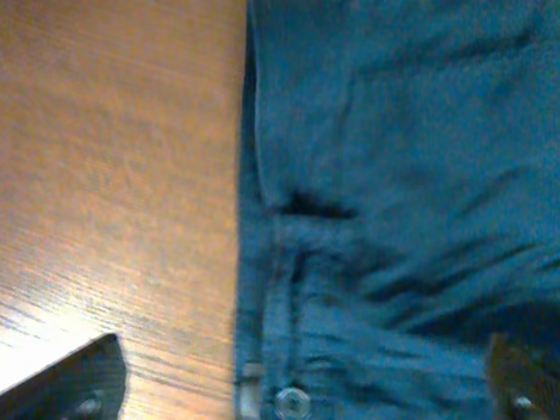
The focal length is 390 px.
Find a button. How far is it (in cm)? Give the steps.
Pixel: (292, 400)
Endpoints: (275, 405), (309, 405)
Apparent size = 309 − 275 = 34 px
Real size ≈ 1.9 cm
Distance = focal length × real size ÷ apparent size = 390 × 1.9 ÷ 34 = 21.8 cm
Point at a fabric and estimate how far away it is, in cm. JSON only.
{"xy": [465, 177], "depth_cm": 19.5}
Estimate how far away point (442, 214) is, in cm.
19.9
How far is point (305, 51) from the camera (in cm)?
18.4
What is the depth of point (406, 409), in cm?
21.1
